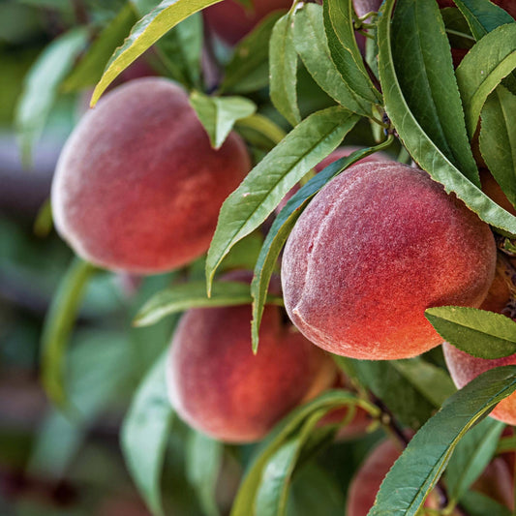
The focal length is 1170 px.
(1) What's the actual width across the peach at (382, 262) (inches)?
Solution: 2.8 in
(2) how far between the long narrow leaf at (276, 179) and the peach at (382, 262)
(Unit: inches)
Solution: 2.0 in
